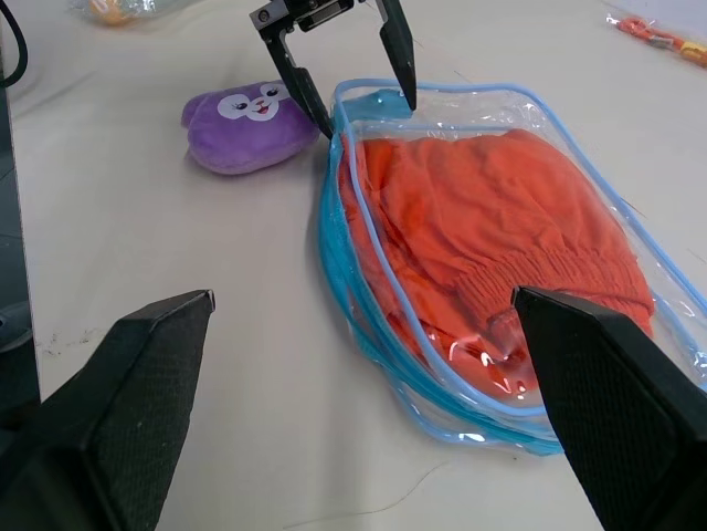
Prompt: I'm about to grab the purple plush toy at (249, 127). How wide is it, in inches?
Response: 3.0

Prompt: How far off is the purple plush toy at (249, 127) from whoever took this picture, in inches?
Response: 10.9

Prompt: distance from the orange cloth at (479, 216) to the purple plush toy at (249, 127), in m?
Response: 0.154

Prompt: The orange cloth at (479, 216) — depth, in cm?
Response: 24.4

